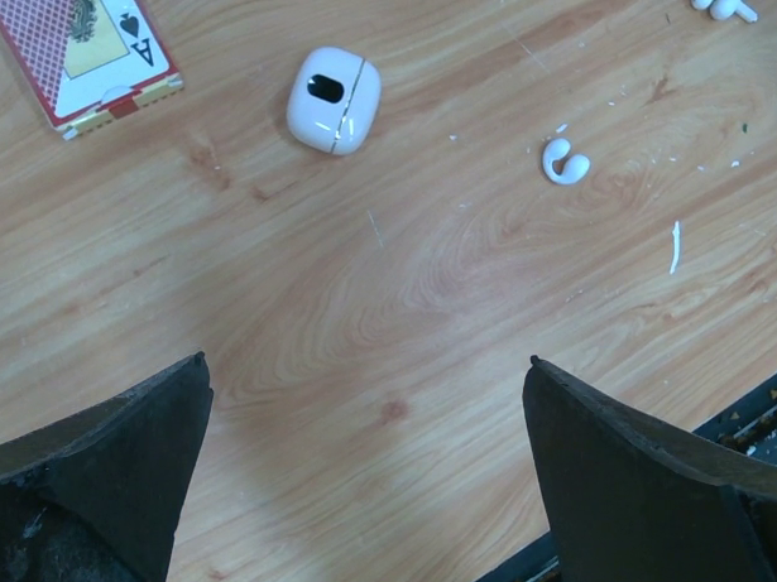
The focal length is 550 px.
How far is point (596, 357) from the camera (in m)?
0.338
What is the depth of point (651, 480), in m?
0.083
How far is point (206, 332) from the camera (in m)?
0.294
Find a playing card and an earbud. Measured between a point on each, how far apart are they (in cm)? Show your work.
Playing card: pixel (99, 67), depth: about 26.3 cm
Earbud: pixel (575, 168), depth: about 32.1 cm
Offset in the image plane: about 25.5 cm
Depth offset = 32.1 - 26.3 = 5.8 cm
Straight-line distance = sqrt(offset in the image plane^2 + depth offset^2) = sqrt(25.5^2 + 5.8^2) = 26.2 cm
